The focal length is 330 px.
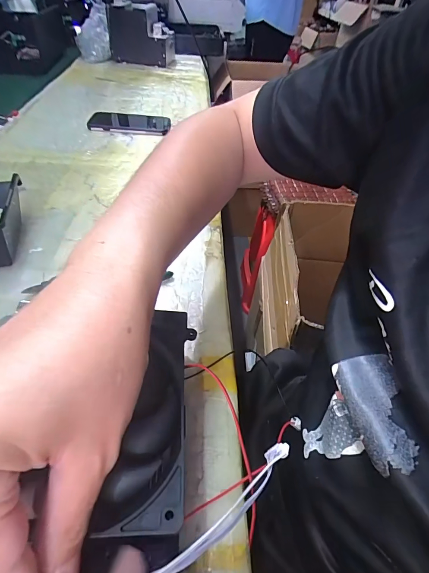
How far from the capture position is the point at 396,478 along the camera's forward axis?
19.0 cm

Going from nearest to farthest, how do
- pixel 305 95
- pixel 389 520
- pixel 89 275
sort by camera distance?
pixel 89 275 → pixel 389 520 → pixel 305 95

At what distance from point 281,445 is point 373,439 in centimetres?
7.2

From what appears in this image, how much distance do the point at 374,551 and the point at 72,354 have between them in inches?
10.10

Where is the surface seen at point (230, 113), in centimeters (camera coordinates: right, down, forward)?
(1.4, -15.0, 28.3)

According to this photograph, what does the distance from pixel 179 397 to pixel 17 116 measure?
71.4 cm

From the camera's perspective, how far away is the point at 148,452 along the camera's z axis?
0.184m

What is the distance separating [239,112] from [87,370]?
0.831 feet

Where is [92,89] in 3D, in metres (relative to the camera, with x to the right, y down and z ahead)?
(-0.308, -0.497, 0.823)

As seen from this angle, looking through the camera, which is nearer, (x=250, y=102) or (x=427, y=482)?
(x=427, y=482)

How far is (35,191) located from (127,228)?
1.385 ft

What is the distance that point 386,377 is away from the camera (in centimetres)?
22.9

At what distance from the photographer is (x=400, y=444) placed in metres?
0.201

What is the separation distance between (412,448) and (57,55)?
4.570ft

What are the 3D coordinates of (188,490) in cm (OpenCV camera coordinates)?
(-1.8, 14.5, 23.2)

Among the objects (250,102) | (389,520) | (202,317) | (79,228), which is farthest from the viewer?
(79,228)

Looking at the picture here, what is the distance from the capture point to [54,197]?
0.486m

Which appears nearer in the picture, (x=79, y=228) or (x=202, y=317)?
(x=202, y=317)

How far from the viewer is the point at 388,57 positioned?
0.206 metres

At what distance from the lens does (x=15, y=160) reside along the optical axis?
1.803 feet

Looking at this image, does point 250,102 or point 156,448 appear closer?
point 156,448

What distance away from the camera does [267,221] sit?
1.129 metres

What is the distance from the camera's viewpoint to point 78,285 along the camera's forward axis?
0.443 ft
